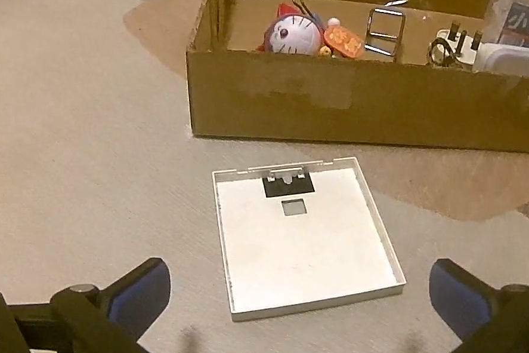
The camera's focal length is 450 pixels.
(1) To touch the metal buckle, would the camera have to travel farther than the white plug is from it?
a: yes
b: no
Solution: a: yes
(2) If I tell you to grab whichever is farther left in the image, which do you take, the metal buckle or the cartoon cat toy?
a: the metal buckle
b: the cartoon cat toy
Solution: b: the cartoon cat toy
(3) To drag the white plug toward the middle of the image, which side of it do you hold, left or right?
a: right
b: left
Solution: b: left
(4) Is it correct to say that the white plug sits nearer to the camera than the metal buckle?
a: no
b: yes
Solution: b: yes
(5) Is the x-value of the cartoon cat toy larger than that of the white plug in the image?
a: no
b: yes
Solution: a: no
